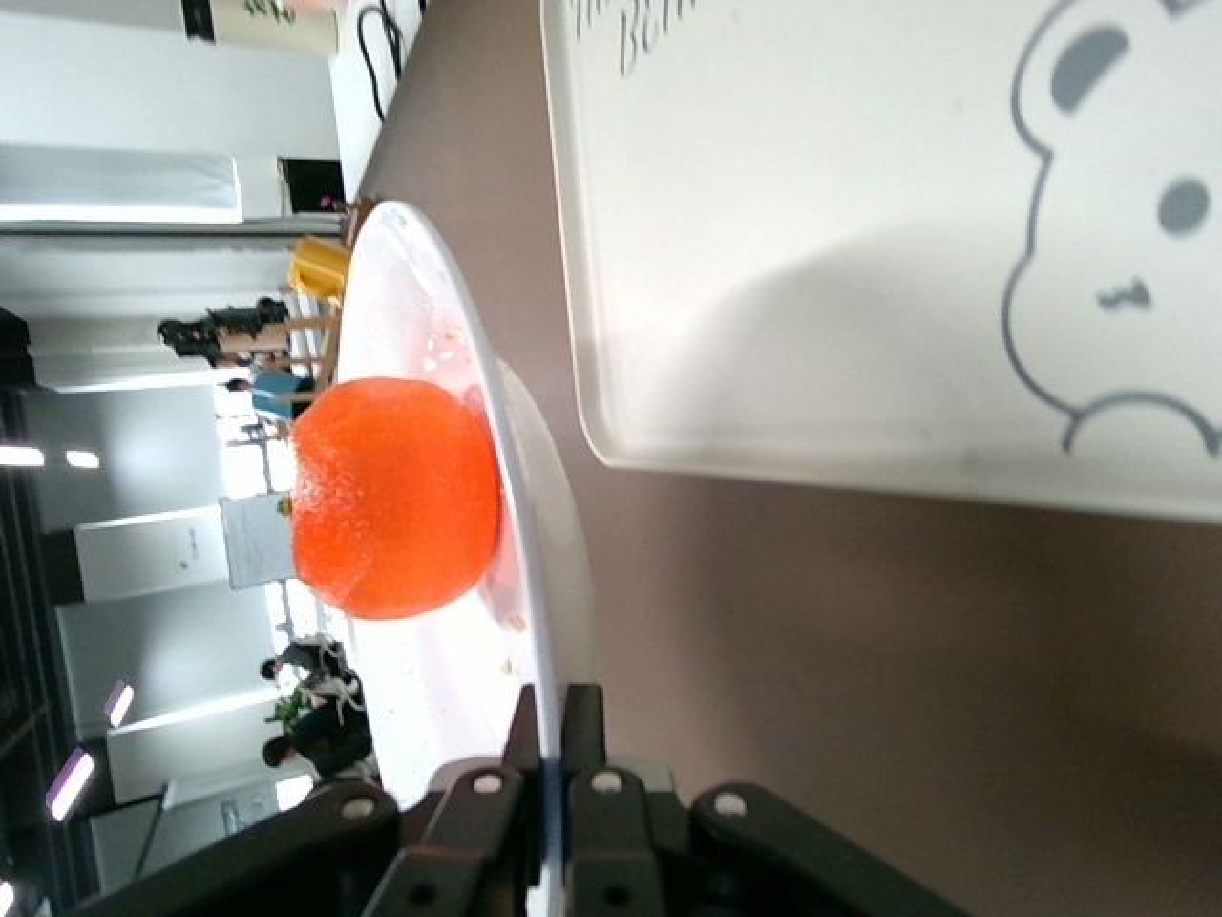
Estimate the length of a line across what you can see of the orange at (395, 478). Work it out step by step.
Actual size ≈ 6.4 cm
Edges: (395, 379), (395, 618)
Size in pixels = 618 - 379 = 239 px
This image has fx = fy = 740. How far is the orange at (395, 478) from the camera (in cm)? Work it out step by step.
Depth = focal length · actual size / size in pixels = 740 · 6.4 / 239 = 19.8 cm
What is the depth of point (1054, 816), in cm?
18.7
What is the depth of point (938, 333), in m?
0.198
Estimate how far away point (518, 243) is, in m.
0.479
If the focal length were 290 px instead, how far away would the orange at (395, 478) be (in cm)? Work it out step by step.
Depth = focal length · actual size / size in pixels = 290 · 6.4 / 239 = 7.8 cm
